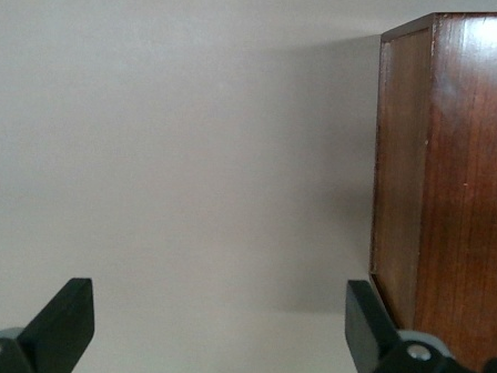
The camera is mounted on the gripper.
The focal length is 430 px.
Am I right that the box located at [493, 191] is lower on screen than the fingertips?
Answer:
No.
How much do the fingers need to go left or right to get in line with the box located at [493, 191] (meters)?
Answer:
Maybe 0.232 meters right.
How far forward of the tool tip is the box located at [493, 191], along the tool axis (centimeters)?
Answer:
22.1 centimeters.
